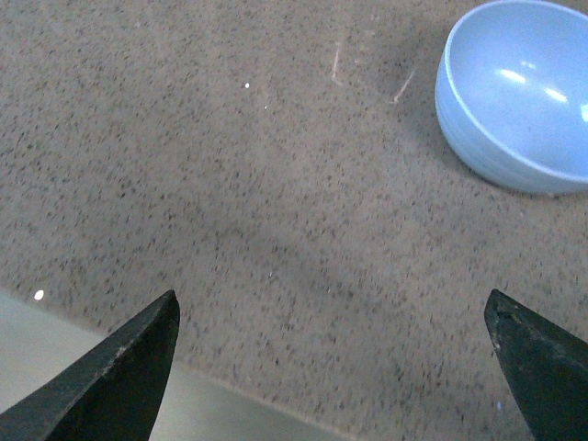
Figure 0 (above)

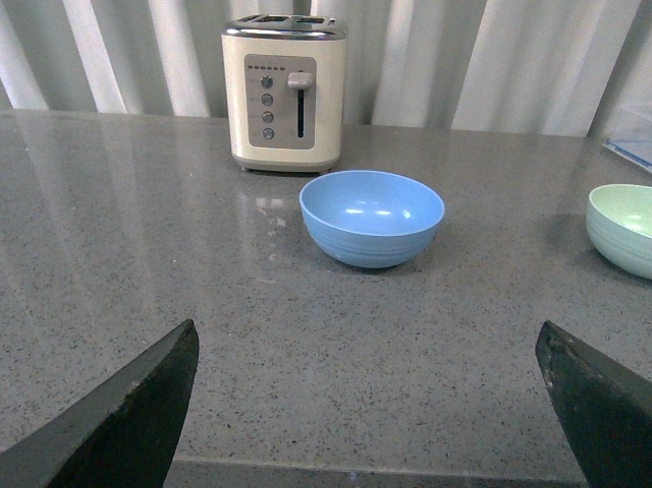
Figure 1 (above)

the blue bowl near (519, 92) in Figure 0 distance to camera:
0.27 meters
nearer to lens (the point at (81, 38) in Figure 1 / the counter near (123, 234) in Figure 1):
the counter near (123, 234) in Figure 1
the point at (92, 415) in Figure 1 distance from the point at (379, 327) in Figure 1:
0.26 meters
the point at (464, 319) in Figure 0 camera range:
0.21 meters
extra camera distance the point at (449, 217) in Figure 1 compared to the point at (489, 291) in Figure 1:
0.12 meters
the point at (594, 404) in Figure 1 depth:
0.08 meters
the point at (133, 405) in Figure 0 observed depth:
0.08 meters
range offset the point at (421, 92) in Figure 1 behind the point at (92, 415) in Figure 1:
0.69 meters
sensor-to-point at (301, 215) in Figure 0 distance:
0.23 meters
